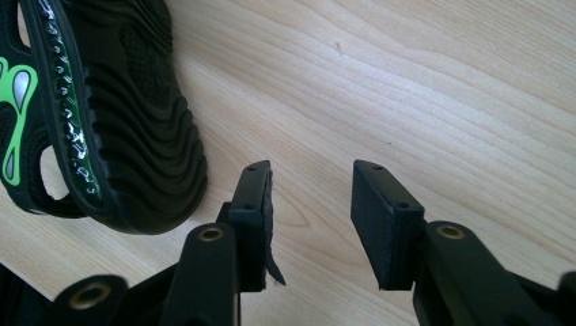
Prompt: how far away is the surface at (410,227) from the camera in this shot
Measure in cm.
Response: ~7.2 centimetres

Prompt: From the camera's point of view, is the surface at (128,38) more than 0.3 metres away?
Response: no

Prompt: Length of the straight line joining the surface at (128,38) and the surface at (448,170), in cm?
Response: ~18.0 centimetres

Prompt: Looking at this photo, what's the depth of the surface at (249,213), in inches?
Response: ~2.9 inches

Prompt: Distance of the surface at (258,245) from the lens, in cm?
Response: ~7.6 centimetres

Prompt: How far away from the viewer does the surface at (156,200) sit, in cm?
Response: ~12.7 centimetres

